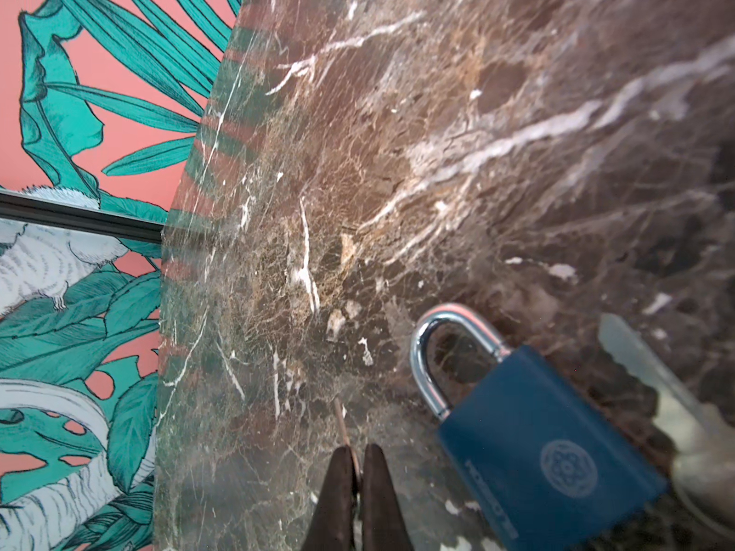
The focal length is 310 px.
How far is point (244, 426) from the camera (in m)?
0.230
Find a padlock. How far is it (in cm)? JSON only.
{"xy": [557, 479], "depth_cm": 6.7}
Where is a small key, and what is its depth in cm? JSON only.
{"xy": [716, 465], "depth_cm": 5.9}
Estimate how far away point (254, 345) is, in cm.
22.9
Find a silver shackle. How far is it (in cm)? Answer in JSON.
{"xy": [450, 312], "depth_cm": 9.6}
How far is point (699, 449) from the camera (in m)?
0.061
